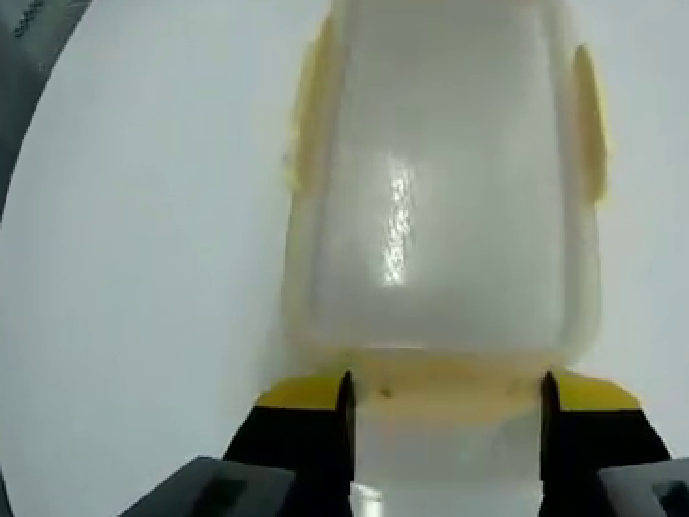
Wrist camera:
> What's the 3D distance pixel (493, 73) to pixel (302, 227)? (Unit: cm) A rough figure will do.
10
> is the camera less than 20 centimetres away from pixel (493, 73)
Yes
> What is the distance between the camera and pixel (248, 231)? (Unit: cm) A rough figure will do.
15
